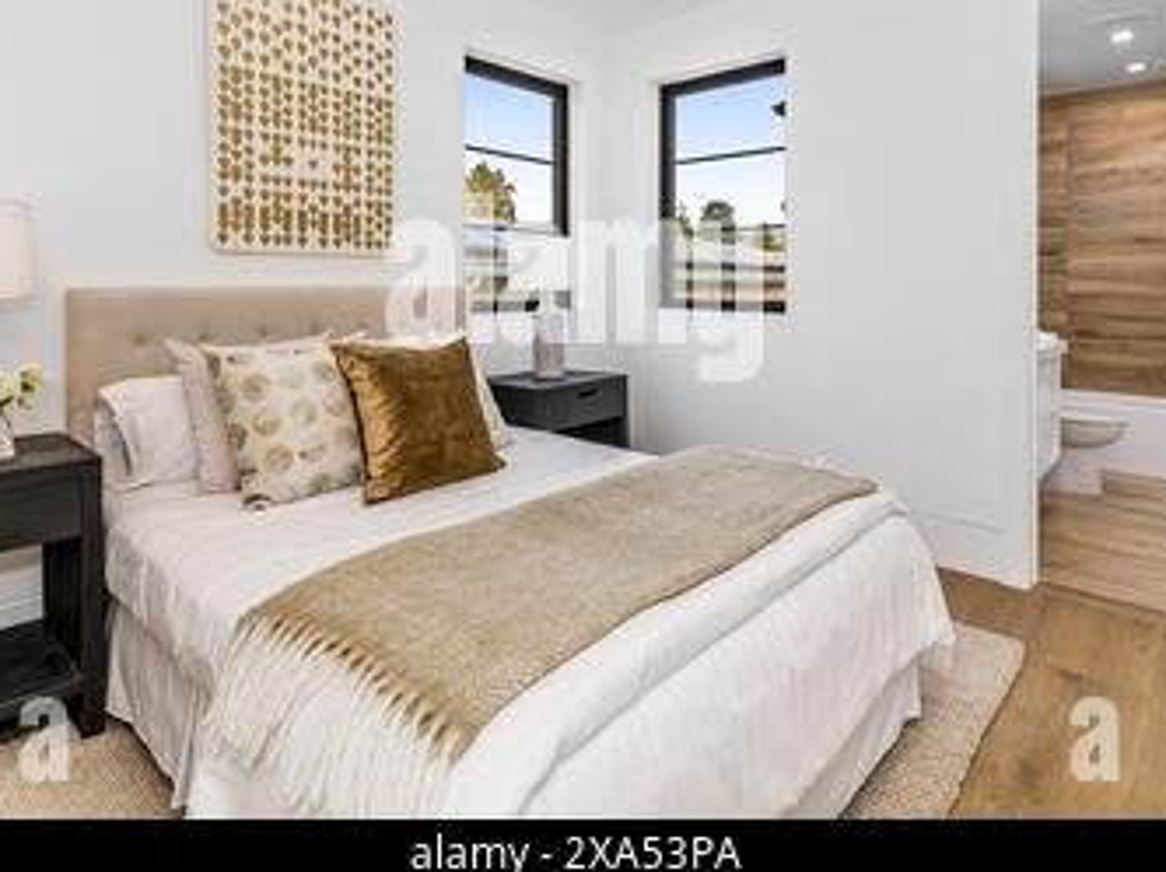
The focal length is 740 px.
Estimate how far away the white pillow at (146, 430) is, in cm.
214.5
